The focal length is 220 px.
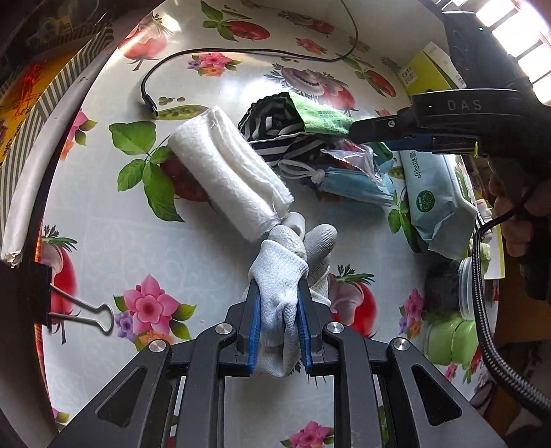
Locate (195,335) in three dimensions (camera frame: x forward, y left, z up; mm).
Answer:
(125, 54, -74)

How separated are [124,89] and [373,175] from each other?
24.0cm

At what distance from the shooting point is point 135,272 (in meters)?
0.123

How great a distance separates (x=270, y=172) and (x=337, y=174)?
55mm

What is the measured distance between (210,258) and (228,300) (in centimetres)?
3.1

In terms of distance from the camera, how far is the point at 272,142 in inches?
5.95

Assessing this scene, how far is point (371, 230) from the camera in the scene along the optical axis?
0.626ft

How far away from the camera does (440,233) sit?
177 millimetres

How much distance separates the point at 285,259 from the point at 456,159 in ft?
0.797

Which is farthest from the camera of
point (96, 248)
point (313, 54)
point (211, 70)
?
point (313, 54)

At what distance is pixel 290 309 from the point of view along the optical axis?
97 millimetres

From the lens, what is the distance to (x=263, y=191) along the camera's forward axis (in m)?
0.138

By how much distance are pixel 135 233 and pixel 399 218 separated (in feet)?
0.805

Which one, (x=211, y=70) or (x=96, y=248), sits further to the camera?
(x=211, y=70)

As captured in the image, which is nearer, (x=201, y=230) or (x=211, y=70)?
(x=201, y=230)

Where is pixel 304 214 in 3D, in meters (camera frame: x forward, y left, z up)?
(0.172, -0.023, 0.008)

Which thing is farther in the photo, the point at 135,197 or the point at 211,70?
the point at 211,70

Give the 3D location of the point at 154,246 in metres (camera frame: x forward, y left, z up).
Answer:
(0.131, 0.082, -0.015)

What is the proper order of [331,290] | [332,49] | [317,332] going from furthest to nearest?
[332,49] → [331,290] → [317,332]

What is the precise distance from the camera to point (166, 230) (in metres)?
0.137

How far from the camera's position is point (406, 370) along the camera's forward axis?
0.161ft

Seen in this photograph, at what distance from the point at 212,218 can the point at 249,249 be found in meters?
0.034

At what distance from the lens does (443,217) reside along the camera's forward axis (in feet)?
0.573
